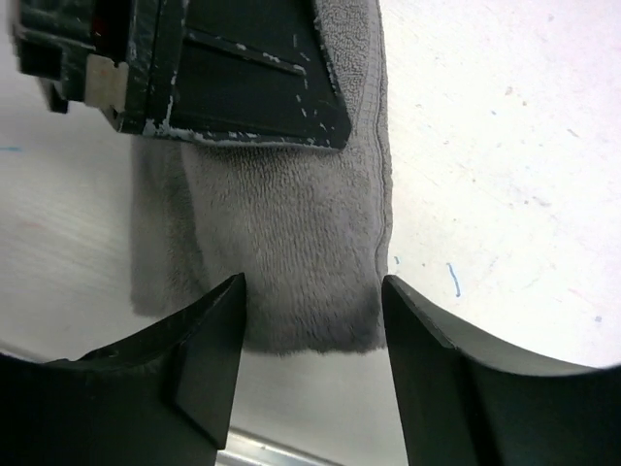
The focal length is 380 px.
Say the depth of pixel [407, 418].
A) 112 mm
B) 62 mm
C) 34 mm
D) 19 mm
A)
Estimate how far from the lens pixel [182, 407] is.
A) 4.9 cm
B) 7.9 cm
B)
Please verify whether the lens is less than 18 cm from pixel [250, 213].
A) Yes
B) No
A)
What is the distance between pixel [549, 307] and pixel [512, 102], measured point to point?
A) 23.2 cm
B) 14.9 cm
B)
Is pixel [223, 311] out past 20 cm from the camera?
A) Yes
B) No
B)
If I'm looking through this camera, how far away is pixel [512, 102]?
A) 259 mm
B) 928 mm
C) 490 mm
A)
